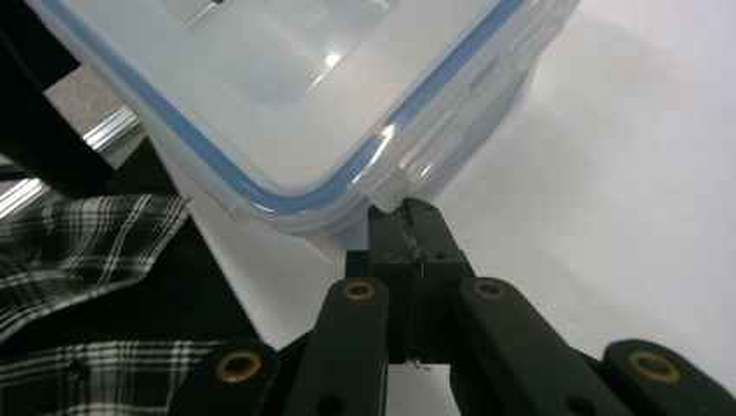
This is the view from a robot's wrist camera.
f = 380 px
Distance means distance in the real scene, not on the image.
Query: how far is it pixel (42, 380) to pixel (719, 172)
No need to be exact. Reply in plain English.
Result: Roughly 34 cm in a straight line.
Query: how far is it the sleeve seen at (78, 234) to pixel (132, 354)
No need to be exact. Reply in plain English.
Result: Roughly 12 cm in a straight line.
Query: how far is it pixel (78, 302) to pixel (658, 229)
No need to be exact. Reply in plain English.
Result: Roughly 32 cm in a straight line.
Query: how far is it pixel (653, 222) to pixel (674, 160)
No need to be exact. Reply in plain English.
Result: Roughly 3 cm in a straight line.
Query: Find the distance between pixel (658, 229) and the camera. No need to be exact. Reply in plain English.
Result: Estimated at 13 cm.
